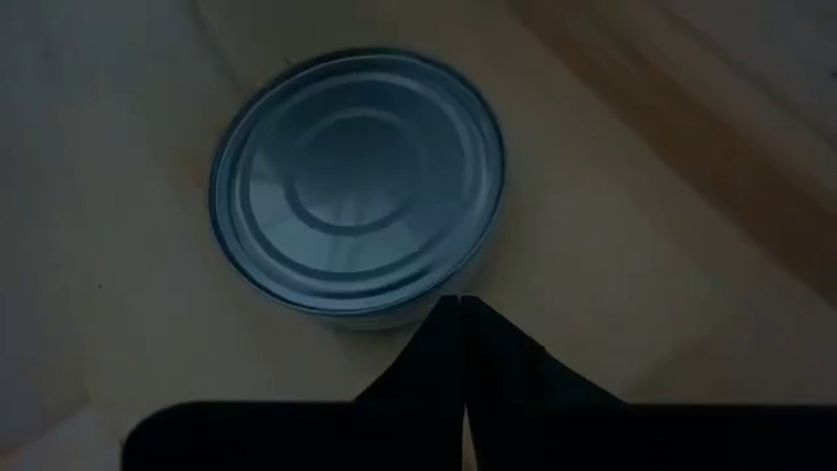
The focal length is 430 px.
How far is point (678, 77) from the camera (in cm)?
15.8
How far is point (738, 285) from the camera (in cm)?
12.8
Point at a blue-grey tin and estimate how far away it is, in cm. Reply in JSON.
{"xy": [356, 185], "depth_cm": 11.8}
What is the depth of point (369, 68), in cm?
12.7
